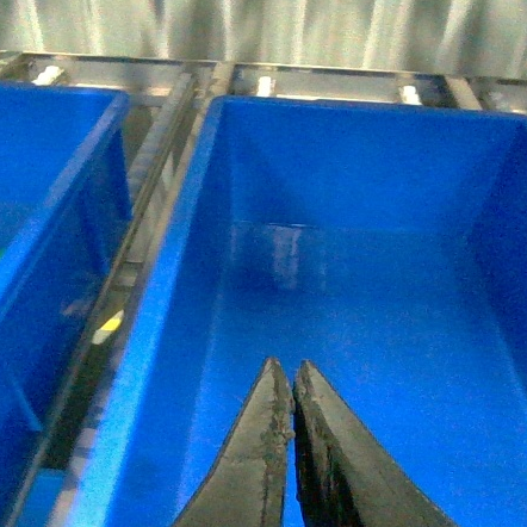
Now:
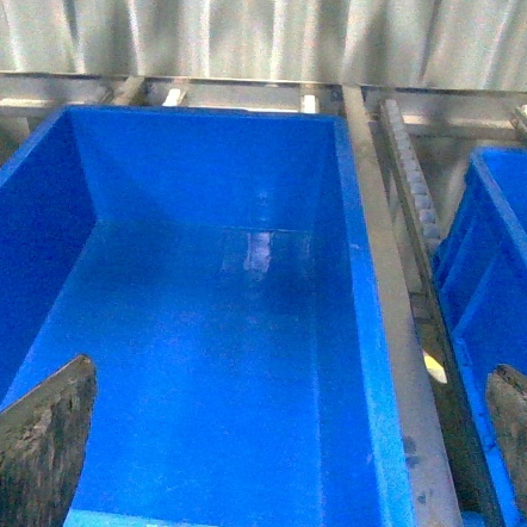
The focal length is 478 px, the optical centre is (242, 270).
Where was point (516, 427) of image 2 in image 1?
on the gripper
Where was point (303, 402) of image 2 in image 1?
hidden
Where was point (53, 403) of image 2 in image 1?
on the gripper
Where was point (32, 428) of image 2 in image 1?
on the gripper
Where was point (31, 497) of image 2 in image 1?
on the gripper
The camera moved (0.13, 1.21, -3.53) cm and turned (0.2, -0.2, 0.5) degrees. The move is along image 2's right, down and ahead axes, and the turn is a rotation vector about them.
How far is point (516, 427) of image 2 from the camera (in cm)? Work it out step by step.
In image 1: it moves with the camera, so can't triangulate
Depth: about 9.0 cm
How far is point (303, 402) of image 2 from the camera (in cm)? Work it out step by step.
In image 1: hidden, so can't triangulate
Depth: about 47.3 cm
